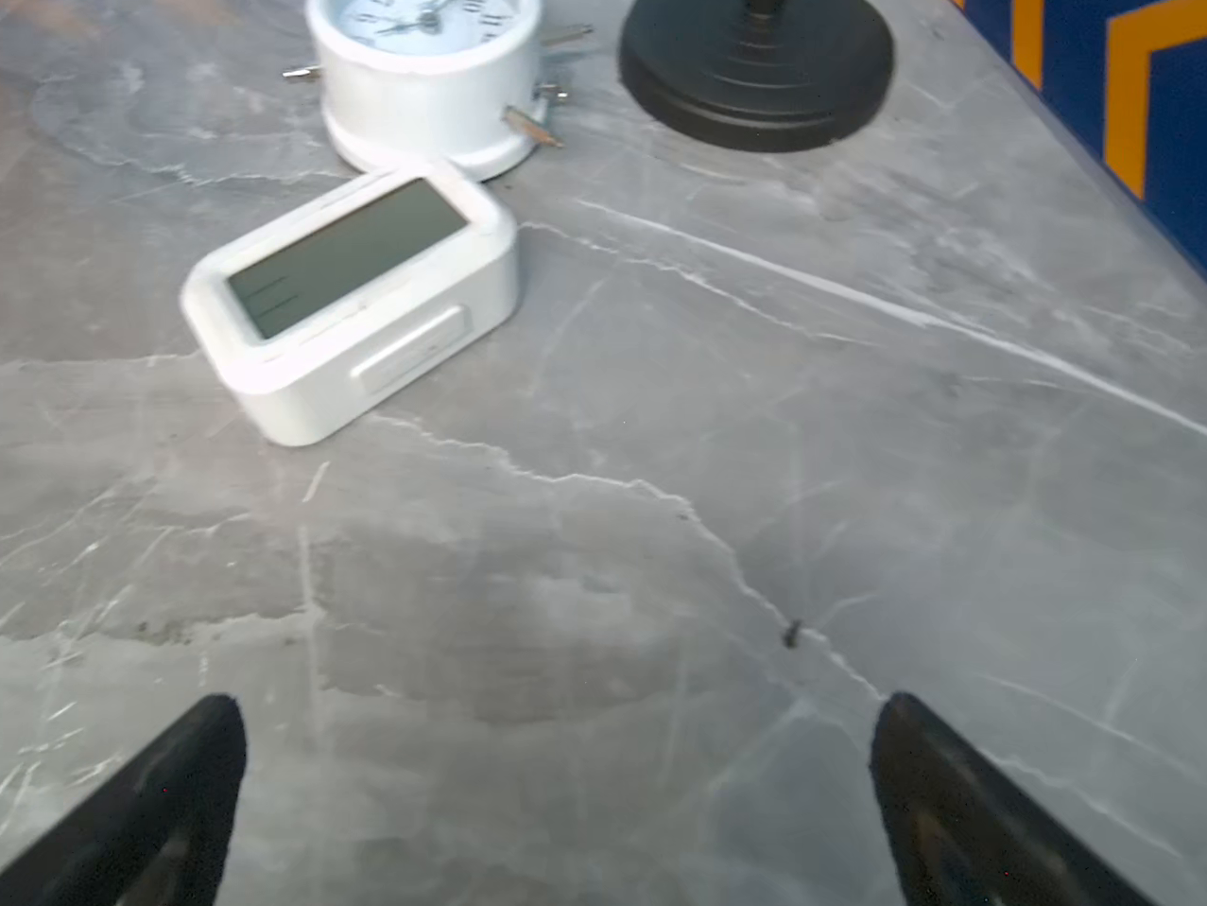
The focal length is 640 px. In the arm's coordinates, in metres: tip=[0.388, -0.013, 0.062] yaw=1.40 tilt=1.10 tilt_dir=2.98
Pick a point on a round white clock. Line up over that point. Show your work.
Round white clock: at (422, 60)
Going straight down, the gripper lands at: (553, 770)
Error right in the picture ≈ -0.040 m
Error up in the picture ≈ 0.178 m
Picture right, in the arm's axes = (cos(yaw), sin(yaw)) = (cos(1.40), sin(1.40)) = (0.170, 0.985)
Picture up, in the arm's axes = (-sin(yaw), cos(yaw)) = (-0.985, 0.170)
Move = error right × picture right + error up × picture up = -0.040 × (0.170, 0.985) + 0.178 × (-0.985, 0.170) = (-0.182, -0.009) m
New position = tip + move = (0.388, -0.013) + (-0.182, -0.009) = (0.206, -0.022) m
Distance to move = √((-0.182)² + (-0.009)²) = 0.182 m
Lined up to begin with (within 0.02 m)? 0.182 ≥ 0.02, so no
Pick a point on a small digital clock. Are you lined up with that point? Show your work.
Small digital clock: at (347, 294)
Going straight down, the gripper lands at: (553, 770)
Error right in the picture ≈ -0.054 m
Error up in the picture ≈ 0.100 m
Picture right, in the arm's axes = (cos(yaw), sin(yaw)) = (cos(1.40), sin(1.40)) = (0.170, 0.985)
Picture up, in the arm's axes = (-sin(yaw), cos(yaw)) = (-0.985, 0.170)
Move = error right × picture right + error up × picture up = -0.054 × (0.170, 0.985) + 0.100 × (-0.985, 0.170) = (-0.108, -0.036) m
New position = tip + move = (0.388, -0.013) + (-0.108, -0.036) = (0.280, -0.049) m
Distance to move = √((-0.108)² + (-0.036)²) = 0.114 m
Lined up (within 0.02 m)? 0.114 ≥ 0.02, so no
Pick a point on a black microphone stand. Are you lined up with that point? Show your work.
Black microphone stand: at (755, 60)
Going straight down, the gripper lands at: (553, 770)
Error right in the picture ≈ 0.081 m
Error up in the picture ≈ 0.223 m
Picture right, in the arm's axes = (cos(yaw), sin(yaw)) = (cos(1.40), sin(1.40)) = (0.170, 0.985)
Picture up, in the arm's axes = (-sin(yaw), cos(yaw)) = (-0.985, 0.170)
Move = error right × picture right + error up × picture up = 0.081 × (0.170, 0.985) + 0.223 × (-0.985, 0.170) = (-0.206, 0.118) m
New position = tip + move = (0.388, -0.013) + (-0.206, 0.118) = (0.182, 0.105) m
Distance to move = √((-0.206)² + 0.118²) = 0.237 m
Lined up (within 0.02 m)? 0.237 ≥ 0.02, so no
